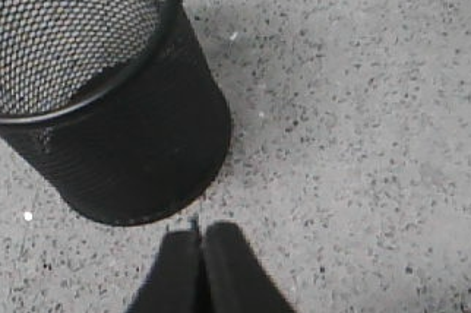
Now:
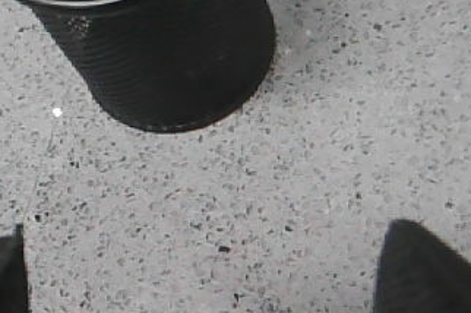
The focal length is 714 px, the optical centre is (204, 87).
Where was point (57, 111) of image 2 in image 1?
[28, 215]
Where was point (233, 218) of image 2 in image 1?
hidden
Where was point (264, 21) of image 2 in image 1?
[215, 109]
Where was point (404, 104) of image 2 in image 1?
[357, 175]
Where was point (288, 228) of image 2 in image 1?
hidden
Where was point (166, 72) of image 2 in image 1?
[123, 169]
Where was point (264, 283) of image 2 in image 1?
out of view
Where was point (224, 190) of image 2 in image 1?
hidden
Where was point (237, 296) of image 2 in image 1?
out of view
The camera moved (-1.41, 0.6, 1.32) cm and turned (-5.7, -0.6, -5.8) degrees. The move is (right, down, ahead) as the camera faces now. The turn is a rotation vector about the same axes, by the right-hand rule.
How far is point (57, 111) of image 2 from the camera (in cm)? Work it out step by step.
In image 1: (28, 215)
Lens distortion: small
With the camera's turn undone = (28, 215) rotated by (5.7, 0.6, 5.8) degrees = (30, 125)
Disparity in x = 30 - 57 = -27 px
Pixels from centre = 30 - 204 = -174 px
Depth = (focal length * move right - pixels from centre * move ahead) / disparity = (714 * (-1.41) - (-174) * 1.32) / (-27) = (-1006.74 - (-229.68)) / (-27) = -777.06 / (-27) = 28.8 cm
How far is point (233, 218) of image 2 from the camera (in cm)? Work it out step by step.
In image 1: hidden, so can't triangulate
Estimated depth ≈ 25.7 cm
